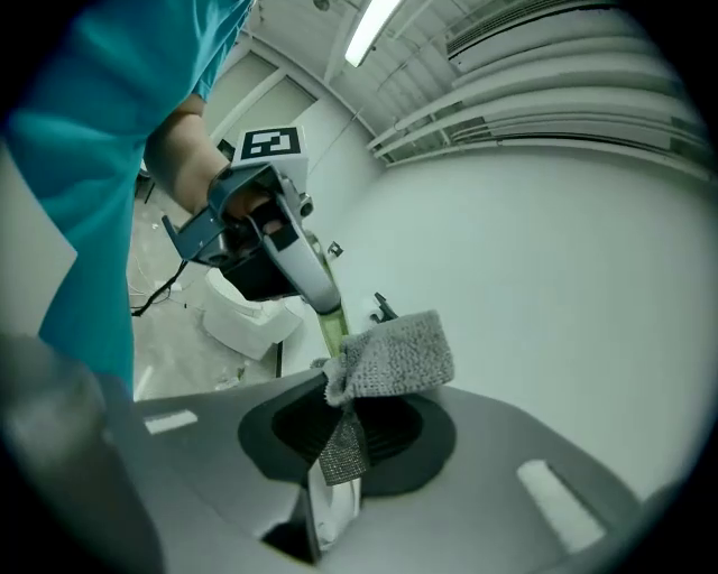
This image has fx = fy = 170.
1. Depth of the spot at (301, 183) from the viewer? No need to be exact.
About 6 inches
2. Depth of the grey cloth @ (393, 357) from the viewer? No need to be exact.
About 3 inches
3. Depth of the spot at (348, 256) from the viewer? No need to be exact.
About 62 inches
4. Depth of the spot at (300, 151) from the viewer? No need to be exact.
About 5 inches
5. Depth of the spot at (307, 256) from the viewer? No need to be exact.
About 5 inches
